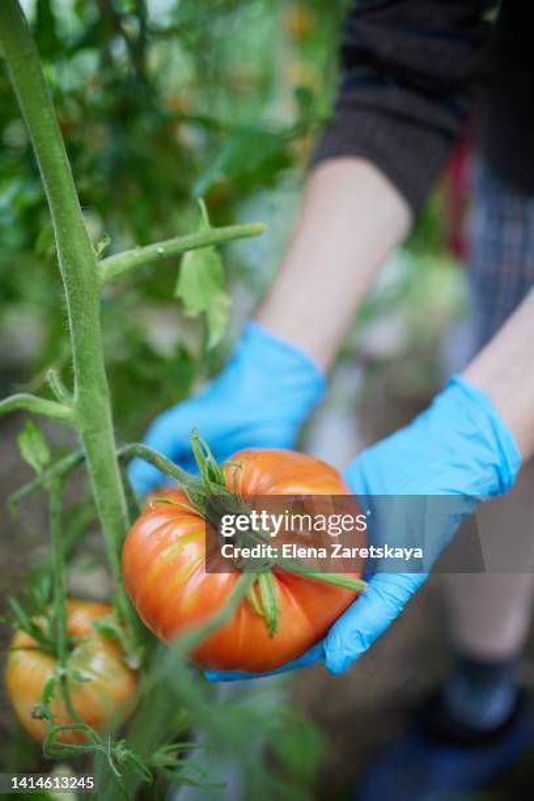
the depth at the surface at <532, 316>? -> About 0.607m
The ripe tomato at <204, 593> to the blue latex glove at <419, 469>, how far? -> About 0.155m
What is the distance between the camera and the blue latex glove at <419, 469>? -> About 0.599m
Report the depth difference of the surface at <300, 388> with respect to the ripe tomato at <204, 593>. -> About 0.237m
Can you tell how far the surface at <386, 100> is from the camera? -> About 0.761m
